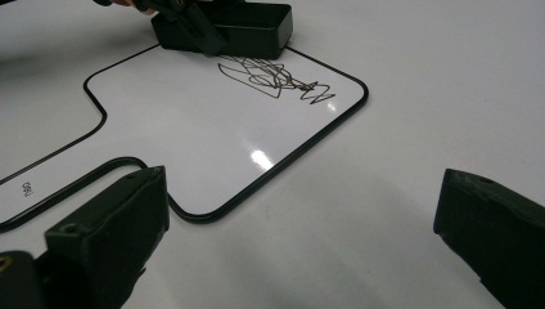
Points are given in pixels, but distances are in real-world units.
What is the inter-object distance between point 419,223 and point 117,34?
358 mm

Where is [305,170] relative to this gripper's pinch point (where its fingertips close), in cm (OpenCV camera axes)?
(1.2, 0.4, 6.0)

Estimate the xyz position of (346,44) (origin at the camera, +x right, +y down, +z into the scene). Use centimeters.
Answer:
(6.9, -10.2, 25.9)

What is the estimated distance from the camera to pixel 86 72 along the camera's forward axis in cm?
27.2

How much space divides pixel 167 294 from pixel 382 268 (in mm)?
103

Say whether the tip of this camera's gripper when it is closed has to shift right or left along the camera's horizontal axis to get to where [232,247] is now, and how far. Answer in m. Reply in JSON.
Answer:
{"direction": "left", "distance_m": 0.030}

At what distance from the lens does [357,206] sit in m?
0.153

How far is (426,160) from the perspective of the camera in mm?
168

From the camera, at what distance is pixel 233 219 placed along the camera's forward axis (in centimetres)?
15.6

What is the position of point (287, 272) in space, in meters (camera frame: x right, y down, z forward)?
(0.007, 0.057, 0.135)

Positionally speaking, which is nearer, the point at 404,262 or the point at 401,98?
the point at 404,262

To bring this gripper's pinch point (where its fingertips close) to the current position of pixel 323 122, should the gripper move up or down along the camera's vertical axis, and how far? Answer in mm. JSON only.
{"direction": "up", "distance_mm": 28}

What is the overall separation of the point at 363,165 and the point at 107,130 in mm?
185

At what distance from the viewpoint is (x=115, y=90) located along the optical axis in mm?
241

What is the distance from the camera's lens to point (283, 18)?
23.6 centimetres

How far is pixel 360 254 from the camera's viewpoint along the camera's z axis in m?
0.137

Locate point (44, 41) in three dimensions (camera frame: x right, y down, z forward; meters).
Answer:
(-0.271, -0.133, 0.330)

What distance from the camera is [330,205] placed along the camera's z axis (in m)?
0.155

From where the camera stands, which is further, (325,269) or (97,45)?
(97,45)

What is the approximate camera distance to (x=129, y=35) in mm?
317

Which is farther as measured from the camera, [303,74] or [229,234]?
[303,74]

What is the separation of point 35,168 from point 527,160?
1.019 ft

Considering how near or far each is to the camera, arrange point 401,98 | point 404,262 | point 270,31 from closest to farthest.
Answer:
point 404,262
point 401,98
point 270,31

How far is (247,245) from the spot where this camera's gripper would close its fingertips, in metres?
0.057

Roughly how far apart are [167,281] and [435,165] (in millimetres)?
161

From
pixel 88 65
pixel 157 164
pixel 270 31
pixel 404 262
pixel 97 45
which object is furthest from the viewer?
pixel 97 45

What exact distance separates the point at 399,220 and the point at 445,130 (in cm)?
7.7
